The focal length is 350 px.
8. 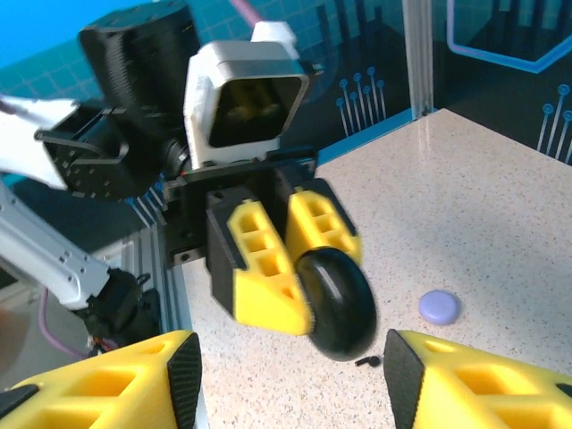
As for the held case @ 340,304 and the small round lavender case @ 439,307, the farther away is the small round lavender case.
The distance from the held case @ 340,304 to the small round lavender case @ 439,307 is 385 millimeters.
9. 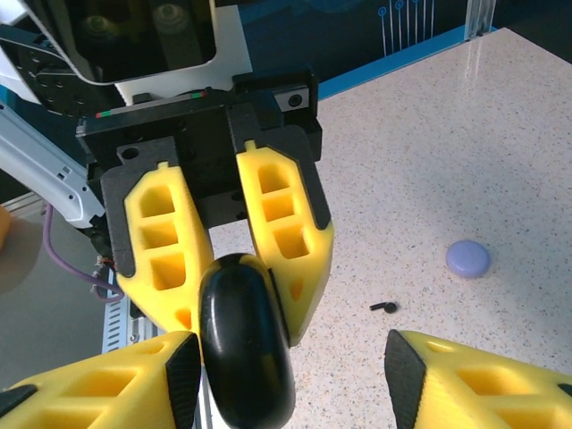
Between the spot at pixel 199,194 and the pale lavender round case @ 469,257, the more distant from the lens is the pale lavender round case @ 469,257.
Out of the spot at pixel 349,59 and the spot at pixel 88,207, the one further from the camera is the spot at pixel 349,59.
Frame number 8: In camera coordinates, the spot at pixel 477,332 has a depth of 444 millimeters.
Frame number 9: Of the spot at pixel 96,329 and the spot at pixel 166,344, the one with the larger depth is the spot at pixel 96,329.
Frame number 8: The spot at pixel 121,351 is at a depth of 76 millimeters.
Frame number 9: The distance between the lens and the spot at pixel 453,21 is 761 millimeters.
